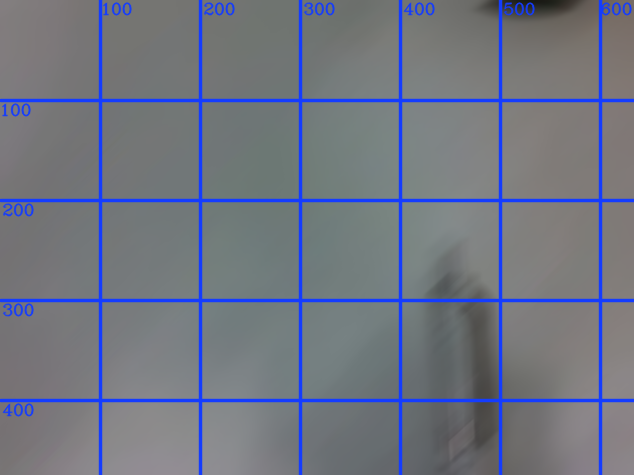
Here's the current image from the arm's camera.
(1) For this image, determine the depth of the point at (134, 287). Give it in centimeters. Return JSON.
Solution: {"value_cm": 21.0}
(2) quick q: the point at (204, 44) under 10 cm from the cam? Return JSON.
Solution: {"value": false}
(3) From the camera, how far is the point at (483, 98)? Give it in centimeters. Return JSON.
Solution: {"value_cm": 20.8}
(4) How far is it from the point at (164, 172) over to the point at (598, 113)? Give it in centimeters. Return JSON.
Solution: {"value_cm": 15.1}
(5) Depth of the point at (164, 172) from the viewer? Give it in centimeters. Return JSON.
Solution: {"value_cm": 21.6}
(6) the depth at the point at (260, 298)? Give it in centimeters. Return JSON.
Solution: {"value_cm": 20.4}
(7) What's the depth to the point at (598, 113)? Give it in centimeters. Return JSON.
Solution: {"value_cm": 20.3}
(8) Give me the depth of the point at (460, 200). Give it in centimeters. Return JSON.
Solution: {"value_cm": 20.3}
